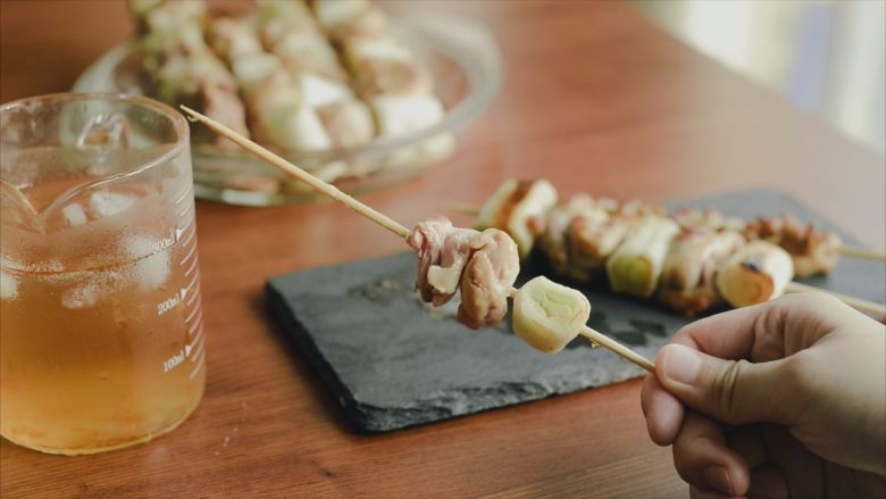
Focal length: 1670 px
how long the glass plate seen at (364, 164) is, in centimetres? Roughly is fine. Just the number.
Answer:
22
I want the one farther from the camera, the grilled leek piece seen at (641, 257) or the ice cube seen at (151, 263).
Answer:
grilled leek piece
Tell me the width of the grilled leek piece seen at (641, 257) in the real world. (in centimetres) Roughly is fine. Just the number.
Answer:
2
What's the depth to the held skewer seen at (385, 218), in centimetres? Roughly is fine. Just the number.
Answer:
57
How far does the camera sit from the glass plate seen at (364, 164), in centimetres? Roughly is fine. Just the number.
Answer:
83
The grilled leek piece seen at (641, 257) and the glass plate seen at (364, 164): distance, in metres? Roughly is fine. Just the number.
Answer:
0.17
